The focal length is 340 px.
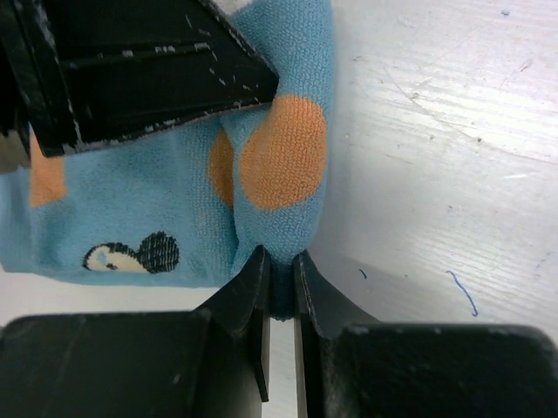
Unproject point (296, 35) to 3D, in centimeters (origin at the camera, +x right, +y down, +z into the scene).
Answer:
(0.4, -6.9, 13.0)

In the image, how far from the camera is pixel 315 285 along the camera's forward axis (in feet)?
0.327

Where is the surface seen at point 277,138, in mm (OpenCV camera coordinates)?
(-3, -29, 131)

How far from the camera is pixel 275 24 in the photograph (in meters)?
0.131

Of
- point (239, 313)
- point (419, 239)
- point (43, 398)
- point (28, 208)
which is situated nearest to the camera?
point (43, 398)

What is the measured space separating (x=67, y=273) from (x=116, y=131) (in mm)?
128

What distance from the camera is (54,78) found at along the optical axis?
8.1 centimetres

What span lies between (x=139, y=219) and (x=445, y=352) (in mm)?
165

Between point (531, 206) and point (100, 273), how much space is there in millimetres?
209

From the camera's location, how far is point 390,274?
0.161 meters

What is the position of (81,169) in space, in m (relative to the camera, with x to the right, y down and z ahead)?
(-0.105, -0.023, 0.174)

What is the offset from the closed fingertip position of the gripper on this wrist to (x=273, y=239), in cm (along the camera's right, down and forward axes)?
(-0.4, -0.8, -1.6)

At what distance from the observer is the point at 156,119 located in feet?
0.360

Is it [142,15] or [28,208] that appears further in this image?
[28,208]

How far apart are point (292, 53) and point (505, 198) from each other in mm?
106

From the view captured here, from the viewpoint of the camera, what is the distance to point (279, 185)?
132mm

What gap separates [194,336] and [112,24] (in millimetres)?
93

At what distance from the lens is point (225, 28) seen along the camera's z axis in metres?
0.114

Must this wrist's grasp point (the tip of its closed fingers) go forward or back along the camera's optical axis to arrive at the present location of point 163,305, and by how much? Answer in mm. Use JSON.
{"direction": "forward", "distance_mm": 50}

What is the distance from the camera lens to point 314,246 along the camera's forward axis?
0.554 ft

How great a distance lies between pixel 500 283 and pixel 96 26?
17.5 cm

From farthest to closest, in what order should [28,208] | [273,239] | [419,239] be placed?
[28,208] → [419,239] → [273,239]

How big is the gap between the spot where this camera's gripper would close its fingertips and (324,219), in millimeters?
30

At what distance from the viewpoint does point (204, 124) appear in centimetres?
15.1

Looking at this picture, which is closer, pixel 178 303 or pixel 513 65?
pixel 513 65

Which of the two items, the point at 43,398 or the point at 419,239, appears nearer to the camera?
the point at 43,398

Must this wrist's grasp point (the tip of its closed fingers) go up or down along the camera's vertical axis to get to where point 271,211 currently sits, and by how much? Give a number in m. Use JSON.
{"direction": "up", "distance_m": 0.019}
